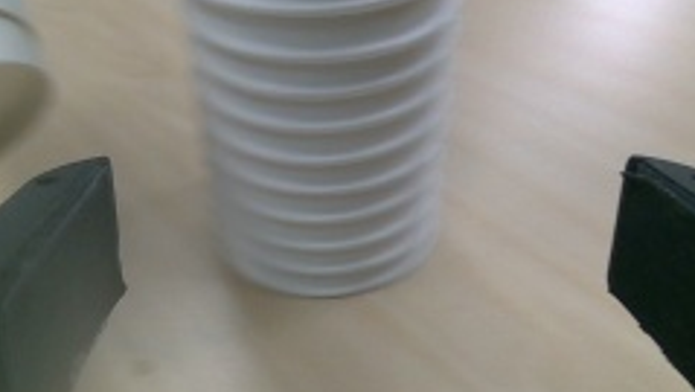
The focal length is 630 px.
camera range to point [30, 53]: 14.5 centimeters
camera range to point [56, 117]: 32.0 centimeters
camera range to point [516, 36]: 38.5 centimeters
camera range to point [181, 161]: 28.9 centimeters
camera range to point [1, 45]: 13.6 centimeters
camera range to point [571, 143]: 29.9 centimeters
